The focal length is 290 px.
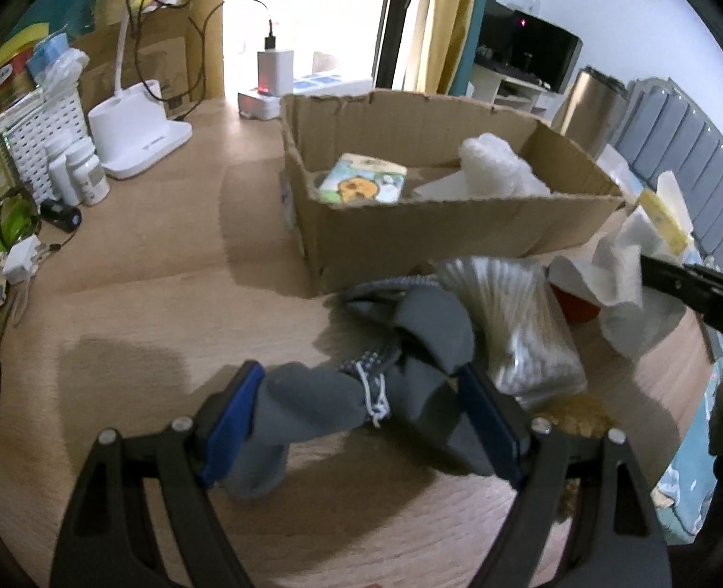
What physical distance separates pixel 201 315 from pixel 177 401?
0.160 ft

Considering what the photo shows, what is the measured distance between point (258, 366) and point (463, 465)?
0.338 ft

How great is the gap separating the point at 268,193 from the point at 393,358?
157mm

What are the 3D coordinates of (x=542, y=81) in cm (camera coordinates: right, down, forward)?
(109.4, -126.7, 112.1)

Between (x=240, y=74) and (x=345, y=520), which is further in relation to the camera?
(x=240, y=74)

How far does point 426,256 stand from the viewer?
0.473 feet

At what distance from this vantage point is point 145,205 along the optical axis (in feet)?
0.59

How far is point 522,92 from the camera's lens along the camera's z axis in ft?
3.62

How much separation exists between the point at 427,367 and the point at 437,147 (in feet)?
0.64

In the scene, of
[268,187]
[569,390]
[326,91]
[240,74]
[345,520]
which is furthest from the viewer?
[240,74]

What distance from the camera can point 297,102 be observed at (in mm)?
163

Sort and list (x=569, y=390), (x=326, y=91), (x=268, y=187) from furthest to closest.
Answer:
(x=326, y=91), (x=268, y=187), (x=569, y=390)

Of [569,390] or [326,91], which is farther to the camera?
[326,91]

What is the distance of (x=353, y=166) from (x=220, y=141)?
0.565ft

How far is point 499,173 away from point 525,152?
145 millimetres

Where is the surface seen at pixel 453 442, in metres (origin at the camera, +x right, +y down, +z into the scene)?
(0.037, 0.059, 0.101)

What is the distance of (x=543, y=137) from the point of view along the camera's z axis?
22.8 cm

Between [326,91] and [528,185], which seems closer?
[528,185]

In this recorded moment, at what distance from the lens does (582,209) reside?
0.15m

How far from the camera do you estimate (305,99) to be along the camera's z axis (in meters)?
0.17

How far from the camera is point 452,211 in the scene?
116 millimetres

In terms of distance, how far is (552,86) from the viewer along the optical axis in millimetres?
1108

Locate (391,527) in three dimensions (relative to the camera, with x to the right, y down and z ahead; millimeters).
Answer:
(13, 100, 94)
